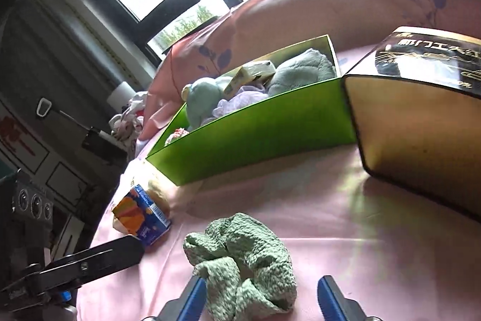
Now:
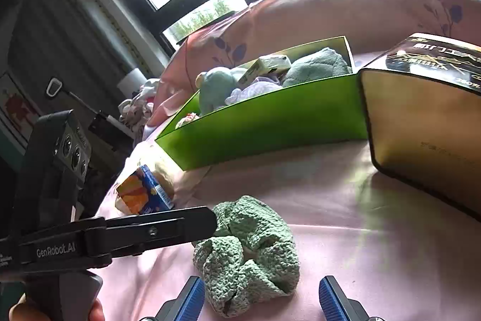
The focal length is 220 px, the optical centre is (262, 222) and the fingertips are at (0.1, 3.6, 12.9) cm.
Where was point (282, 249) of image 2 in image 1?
[279, 270]
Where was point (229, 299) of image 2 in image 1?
[229, 320]
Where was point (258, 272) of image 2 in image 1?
[256, 293]
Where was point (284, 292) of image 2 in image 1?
[283, 309]
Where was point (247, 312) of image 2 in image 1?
out of view
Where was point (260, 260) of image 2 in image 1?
[257, 280]
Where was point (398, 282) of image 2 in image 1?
[395, 290]
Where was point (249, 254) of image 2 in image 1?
[247, 272]
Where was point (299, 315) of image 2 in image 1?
out of view
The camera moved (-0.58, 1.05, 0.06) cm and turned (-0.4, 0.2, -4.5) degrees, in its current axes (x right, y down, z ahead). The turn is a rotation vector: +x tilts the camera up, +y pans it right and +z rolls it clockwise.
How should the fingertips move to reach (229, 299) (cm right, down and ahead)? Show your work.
Match in image 1: (229, 320)
Lens distortion: too large to triangulate
Depth by eye ≈ 13.4 cm
Right of the camera ≈ -2.2 cm
Down from the camera ≈ 4.9 cm
From the fingertips = (right, down, depth) - fingertips = (-2.2, 4.9, 13.4) - (0.1, 3.6, 12.9) = (-2.3, 1.3, 0.5) cm
Between the fingers? maybe
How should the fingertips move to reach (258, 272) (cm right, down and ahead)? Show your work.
Match in image 1: (256, 293)
Lens distortion: too large to triangulate
Depth by eye ≈ 13.0 cm
Right of the camera = (x - centre x) × depth / focal length = (258 - 262) × 13.0 / 220 = -0.2 cm
Down from the camera = (y - centre y) × depth / focal length = (272 - 222) × 13.0 / 220 = 3.0 cm
From the fingertips = (right, down, depth) - fingertips = (-0.2, 3.0, 13.0) - (0.1, 3.6, 12.9) = (-0.3, -0.6, 0.1) cm
Between the fingers? yes
